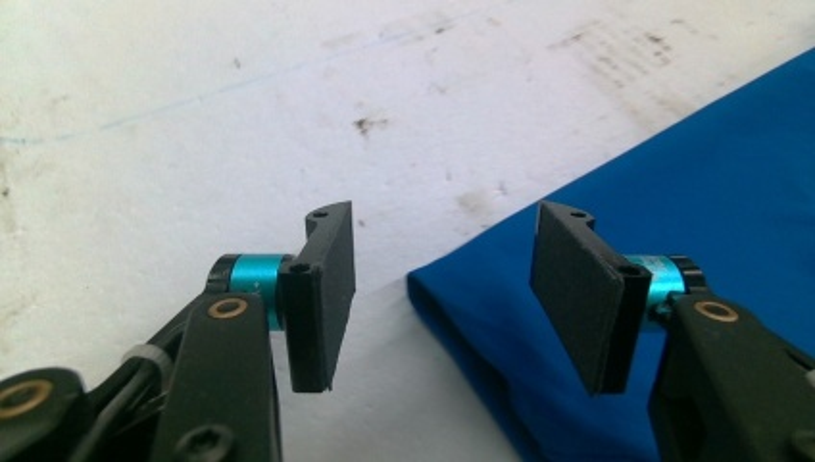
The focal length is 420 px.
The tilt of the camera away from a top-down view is 32°.
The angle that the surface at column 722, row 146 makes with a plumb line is 87°.
